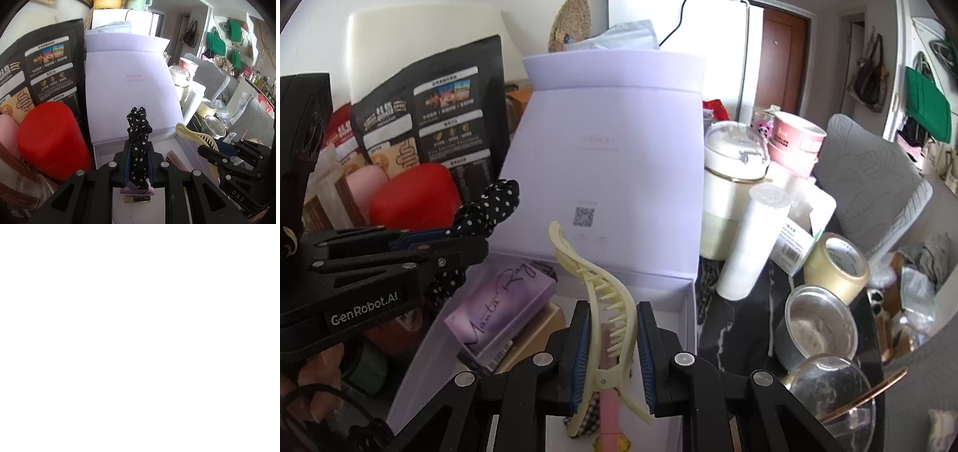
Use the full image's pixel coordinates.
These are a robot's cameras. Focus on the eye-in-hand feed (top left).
Which of these two is further from the camera: the red canister at <50, 146>, the open lilac box at <131, 86>?
A: the red canister
B: the open lilac box

B: the open lilac box

how far away is the spot at pixel <142, 183> from the camera in this shot
A: 24.1 centimeters
B: 9.5 centimeters
C: 15.1 centimeters

B: 9.5 centimeters

Compute the depth of the spot at pixel <148, 64> in camera coordinates.
A: 25.4 centimeters
B: 17.4 centimeters

A: 25.4 centimeters

What is the distance between the camera and the spot at pixel <184, 168>?
A: 11.5 centimeters
B: 18.5 centimeters
C: 29.7 centimeters

B: 18.5 centimeters

How much farther than the spot at pixel <104, 175> is the spot at pixel <105, 76> from the camera?
A: 64.1 centimeters
B: 14.9 centimeters
C: 30.9 centimeters

B: 14.9 centimeters

